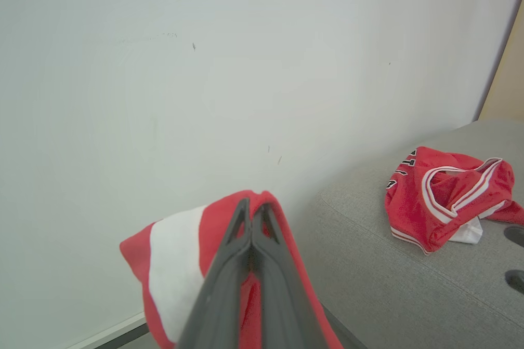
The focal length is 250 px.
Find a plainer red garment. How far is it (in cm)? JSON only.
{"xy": [448, 188], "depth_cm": 36.0}
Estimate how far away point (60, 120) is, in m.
0.33
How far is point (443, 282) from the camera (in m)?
0.34
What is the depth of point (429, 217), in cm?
35.0
